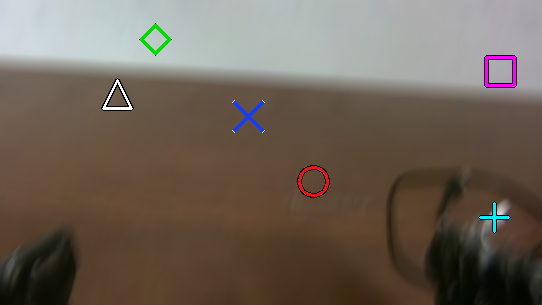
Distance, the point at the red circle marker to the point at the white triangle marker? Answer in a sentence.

The distance is about 33.9 centimeters.

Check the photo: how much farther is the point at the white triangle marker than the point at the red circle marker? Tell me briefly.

Roughly 13.7 centimeters.

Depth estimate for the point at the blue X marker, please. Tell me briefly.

49.8 centimeters or so.

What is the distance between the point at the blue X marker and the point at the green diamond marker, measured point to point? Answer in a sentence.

It comes to 23.1 centimeters.

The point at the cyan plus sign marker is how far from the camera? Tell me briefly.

Around 36.3 centimeters.

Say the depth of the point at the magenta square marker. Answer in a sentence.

That's 59.2 centimeters.

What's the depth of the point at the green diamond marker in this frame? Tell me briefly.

Somewhere near 57.9 centimeters.

